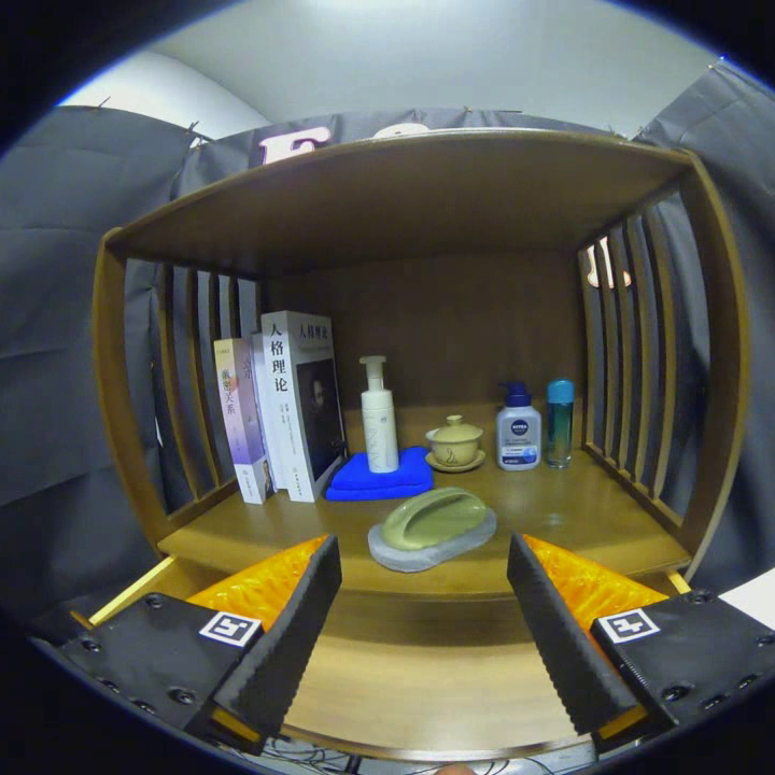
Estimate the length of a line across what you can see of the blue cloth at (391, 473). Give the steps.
Actual span ≈ 12.8 cm
Edge pixels: (332, 481), (431, 469)
Span in the image = √((431 - 332)² + (481 - 469)²) = 100 px
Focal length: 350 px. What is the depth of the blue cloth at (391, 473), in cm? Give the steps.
Depth = focal length × actual span / span in the image = 350 × 12.8 / 100 = 44.8 cm
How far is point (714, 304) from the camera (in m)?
0.184
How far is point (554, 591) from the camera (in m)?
0.091
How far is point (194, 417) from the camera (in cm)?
38.4
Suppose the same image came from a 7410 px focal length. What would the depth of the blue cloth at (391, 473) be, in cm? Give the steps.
Depth = focal length × actual span / span in the image = 7410 × 12.8 / 100 = 948.5 cm
